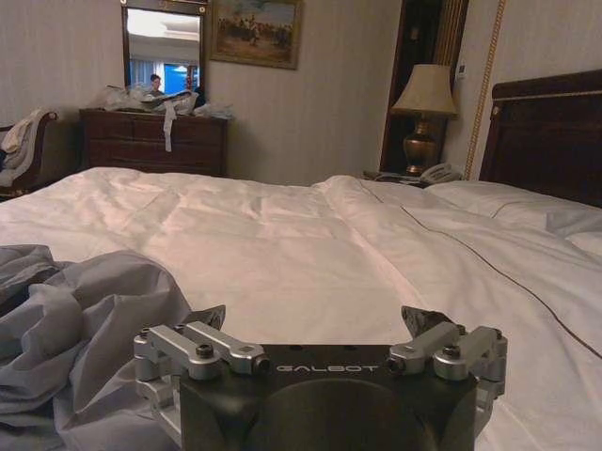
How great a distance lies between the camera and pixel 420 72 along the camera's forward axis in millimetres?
2394

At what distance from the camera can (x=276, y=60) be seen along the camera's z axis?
11.560 feet

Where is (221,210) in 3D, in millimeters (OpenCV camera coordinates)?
(-245, -57, 1209)

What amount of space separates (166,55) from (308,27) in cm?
135.4

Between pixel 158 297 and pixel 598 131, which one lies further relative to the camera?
pixel 598 131

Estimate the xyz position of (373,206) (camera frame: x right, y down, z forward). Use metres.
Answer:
(0.246, -0.070, 1.167)

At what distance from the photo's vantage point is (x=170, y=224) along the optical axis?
100.3 centimetres

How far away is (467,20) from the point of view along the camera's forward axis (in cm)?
245.4

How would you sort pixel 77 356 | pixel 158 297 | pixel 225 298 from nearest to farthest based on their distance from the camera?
pixel 77 356, pixel 158 297, pixel 225 298

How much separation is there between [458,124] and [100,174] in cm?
221.9

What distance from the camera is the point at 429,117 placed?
2534 mm

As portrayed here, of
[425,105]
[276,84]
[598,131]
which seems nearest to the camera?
[598,131]

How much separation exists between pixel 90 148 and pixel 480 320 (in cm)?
329.7

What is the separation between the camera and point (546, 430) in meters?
0.370

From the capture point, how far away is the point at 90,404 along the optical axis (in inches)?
12.98

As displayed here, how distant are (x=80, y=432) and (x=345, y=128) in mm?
3763

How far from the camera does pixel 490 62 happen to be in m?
2.193

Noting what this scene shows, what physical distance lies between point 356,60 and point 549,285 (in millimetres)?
3481

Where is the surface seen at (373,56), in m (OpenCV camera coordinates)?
(0.773, -1.710, 3.645)

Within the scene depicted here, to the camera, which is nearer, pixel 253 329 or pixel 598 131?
pixel 253 329

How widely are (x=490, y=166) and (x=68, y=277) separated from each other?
85.23 inches

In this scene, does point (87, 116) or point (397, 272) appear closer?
point (397, 272)

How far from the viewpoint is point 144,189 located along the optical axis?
1.430m
